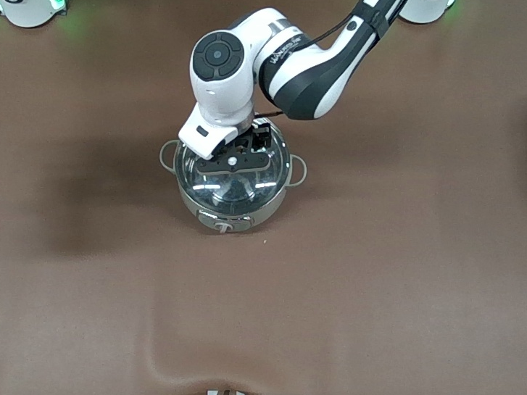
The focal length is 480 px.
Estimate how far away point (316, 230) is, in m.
1.070
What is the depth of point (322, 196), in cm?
110.4
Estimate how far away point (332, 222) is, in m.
1.077
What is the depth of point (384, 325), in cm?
100.3
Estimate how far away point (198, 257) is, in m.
1.061
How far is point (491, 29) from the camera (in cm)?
125.3
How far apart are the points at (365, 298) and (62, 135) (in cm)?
79.8
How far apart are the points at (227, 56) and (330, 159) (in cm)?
59.5
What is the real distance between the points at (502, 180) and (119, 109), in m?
0.928
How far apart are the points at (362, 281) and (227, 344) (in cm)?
31.8
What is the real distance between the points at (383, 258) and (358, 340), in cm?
18.3
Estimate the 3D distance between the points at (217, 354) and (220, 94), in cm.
59.7
